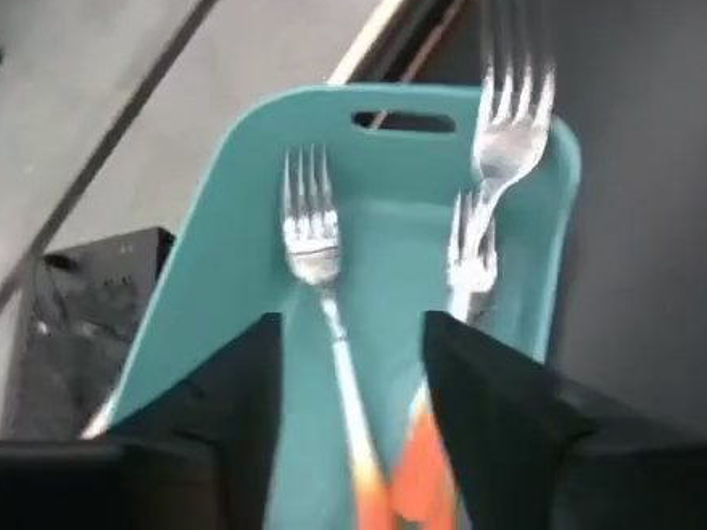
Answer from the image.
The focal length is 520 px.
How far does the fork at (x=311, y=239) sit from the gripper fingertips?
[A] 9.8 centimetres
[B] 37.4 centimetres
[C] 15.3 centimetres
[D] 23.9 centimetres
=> [C]
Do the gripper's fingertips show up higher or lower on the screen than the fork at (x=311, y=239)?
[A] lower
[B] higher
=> [A]
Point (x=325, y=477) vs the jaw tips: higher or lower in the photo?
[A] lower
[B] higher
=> [A]
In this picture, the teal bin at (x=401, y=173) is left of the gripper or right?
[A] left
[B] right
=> [B]
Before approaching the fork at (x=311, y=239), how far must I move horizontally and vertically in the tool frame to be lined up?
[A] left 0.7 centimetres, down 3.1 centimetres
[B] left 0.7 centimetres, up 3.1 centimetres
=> [A]
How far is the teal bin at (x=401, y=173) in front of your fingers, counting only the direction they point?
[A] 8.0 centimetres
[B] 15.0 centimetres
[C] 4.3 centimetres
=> [B]
